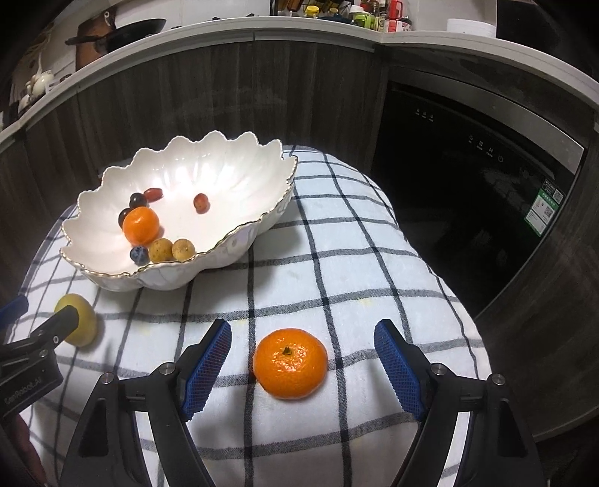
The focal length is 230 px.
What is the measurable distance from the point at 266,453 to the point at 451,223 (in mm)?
536

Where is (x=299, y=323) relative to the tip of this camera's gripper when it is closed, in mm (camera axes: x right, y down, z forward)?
(-3, 14, 43)

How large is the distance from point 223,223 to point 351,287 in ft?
0.508

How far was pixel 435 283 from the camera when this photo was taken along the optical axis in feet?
0.659

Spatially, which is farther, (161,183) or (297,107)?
(297,107)

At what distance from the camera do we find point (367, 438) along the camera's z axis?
0.361 ft

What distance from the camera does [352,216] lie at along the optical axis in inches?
10.49

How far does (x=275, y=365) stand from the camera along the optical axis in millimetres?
120

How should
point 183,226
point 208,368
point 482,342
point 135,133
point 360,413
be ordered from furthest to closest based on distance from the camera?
1. point 135,133
2. point 183,226
3. point 482,342
4. point 360,413
5. point 208,368

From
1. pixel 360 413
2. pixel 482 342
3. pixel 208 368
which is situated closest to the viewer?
pixel 208 368

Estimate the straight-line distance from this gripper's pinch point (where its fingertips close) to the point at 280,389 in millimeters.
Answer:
43

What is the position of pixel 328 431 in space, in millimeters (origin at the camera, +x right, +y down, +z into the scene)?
(17, 110, 116)

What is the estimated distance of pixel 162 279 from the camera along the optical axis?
13.6 cm

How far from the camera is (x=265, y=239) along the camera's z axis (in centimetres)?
23.8

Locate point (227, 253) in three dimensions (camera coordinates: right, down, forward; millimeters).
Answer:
(-53, -4, 157)

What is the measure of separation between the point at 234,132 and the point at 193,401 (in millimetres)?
711

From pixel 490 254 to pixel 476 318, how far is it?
0.483 ft

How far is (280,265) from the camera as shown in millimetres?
214

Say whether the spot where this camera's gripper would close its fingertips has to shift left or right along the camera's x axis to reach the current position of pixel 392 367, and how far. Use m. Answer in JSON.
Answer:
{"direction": "right", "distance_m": 0.038}

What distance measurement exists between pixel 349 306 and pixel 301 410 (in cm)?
9.0

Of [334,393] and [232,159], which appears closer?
[334,393]

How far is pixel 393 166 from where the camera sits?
24.60 inches

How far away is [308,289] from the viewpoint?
0.195 meters

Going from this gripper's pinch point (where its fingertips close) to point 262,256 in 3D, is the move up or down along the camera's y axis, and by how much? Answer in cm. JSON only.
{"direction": "up", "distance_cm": 3.8}

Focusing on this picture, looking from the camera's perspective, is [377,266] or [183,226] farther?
[183,226]

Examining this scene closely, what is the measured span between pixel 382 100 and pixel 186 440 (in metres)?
0.812

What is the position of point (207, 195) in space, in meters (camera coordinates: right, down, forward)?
(-0.131, -0.087, 0.291)
